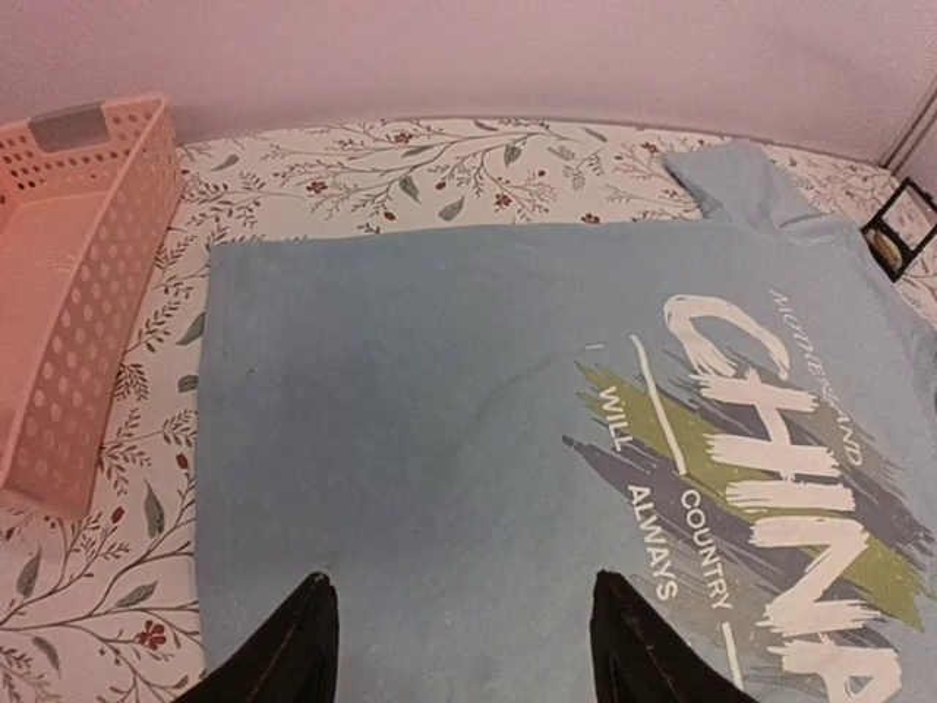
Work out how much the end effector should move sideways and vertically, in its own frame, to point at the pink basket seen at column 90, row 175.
left: 12.3 inches, then up: 3.1 inches

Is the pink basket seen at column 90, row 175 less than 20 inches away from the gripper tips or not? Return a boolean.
true

